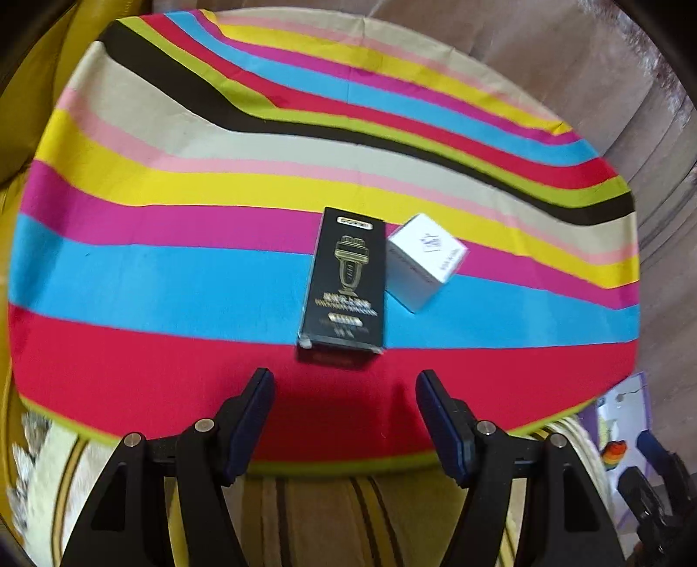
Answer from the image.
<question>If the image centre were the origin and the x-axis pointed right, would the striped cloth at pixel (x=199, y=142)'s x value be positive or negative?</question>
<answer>Negative</answer>
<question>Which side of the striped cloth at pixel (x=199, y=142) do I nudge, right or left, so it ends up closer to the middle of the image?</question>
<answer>Left</answer>
